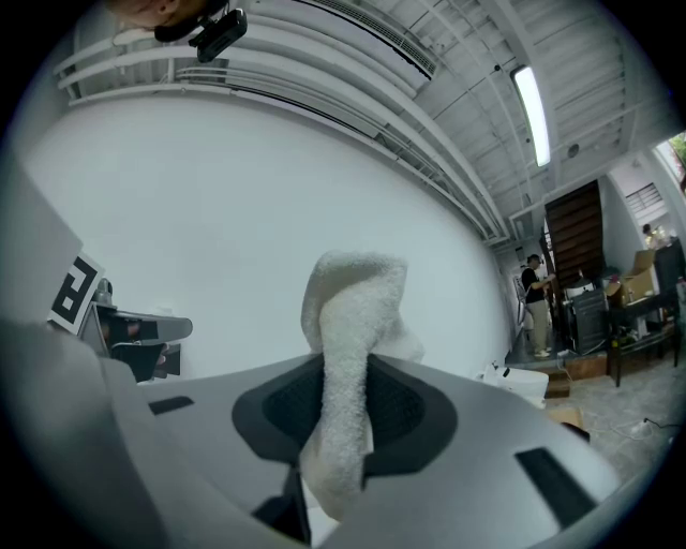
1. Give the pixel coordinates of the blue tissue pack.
no blue tissue pack in this image
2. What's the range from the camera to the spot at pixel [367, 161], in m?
1.092 metres
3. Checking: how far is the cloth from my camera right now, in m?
0.094 metres
